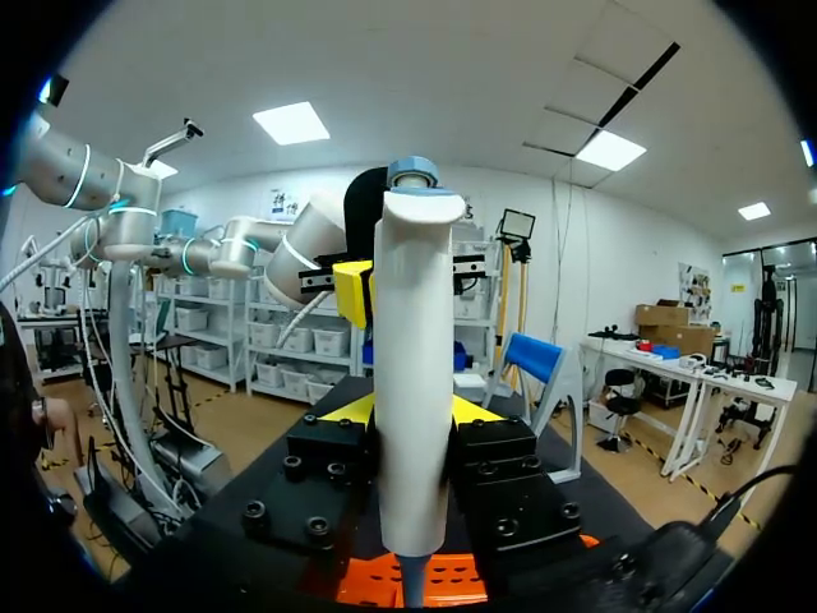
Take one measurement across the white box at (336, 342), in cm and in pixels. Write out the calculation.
Real size ≈ 31.6 cm
Edges: (314, 342), (349, 342)
Size in the image = 349 - 314 = 35 px
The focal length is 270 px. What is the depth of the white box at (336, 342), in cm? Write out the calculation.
Distance from the camera = focal length · real size / size in the image = 270 · 31.6 / 35 = 243.8 cm
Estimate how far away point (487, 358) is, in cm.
252.6
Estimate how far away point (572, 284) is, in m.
2.679
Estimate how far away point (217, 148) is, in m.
2.077
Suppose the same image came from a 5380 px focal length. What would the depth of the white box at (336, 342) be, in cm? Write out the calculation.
Distance from the camera = focal length · real size / size in the image = 5380 · 31.6 / 35 = 4857.4 cm
